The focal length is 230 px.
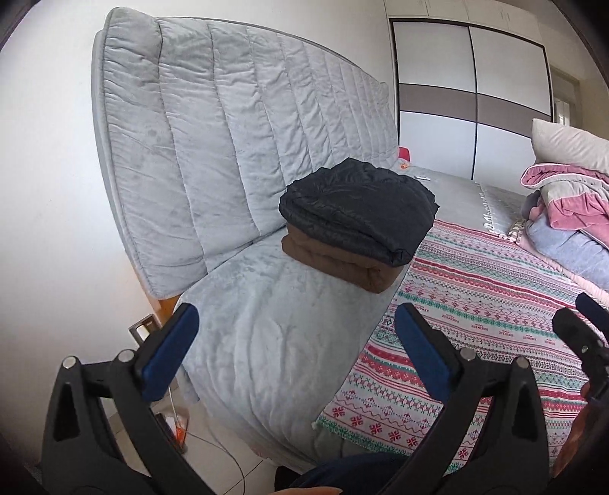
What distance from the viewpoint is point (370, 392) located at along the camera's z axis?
0.872ft

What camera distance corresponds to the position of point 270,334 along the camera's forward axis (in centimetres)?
37.3

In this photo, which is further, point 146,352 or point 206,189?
point 206,189

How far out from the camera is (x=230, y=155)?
18.53 inches

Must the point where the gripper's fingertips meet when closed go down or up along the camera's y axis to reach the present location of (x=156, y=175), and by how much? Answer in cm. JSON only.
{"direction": "up", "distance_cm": 15.1}

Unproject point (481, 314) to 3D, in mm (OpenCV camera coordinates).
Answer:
(390, 154, 364)

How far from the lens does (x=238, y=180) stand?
19.33 inches

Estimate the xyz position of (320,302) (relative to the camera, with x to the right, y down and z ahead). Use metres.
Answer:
(0.045, 0.119, 0.444)

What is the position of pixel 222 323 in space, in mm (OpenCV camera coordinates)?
(-133, 145, 384)

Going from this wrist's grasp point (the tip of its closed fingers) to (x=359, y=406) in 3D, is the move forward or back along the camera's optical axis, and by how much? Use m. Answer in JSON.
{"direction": "forward", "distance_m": 0.121}

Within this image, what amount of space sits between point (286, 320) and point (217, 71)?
0.549 m

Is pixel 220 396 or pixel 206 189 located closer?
pixel 220 396

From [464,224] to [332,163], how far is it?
1.810 ft

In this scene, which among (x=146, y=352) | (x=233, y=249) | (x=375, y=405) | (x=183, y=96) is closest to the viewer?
(x=146, y=352)

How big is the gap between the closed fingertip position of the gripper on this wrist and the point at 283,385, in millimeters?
240

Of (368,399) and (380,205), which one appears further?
(380,205)

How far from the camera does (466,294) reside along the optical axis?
1.398ft

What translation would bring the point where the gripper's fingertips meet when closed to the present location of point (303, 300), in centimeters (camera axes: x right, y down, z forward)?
(1.2, 8.0, 31.7)

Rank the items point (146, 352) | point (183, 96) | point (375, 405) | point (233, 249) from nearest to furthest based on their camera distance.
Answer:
1. point (146, 352)
2. point (375, 405)
3. point (183, 96)
4. point (233, 249)

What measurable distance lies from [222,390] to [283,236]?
0.401 metres

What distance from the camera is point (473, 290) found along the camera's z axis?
430 millimetres

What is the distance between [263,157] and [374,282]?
0.386 metres

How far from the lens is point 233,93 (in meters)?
0.452

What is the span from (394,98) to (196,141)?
217.7cm

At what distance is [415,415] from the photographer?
0.223 metres

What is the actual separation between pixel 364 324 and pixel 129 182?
478 millimetres

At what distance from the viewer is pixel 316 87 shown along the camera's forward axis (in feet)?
2.309
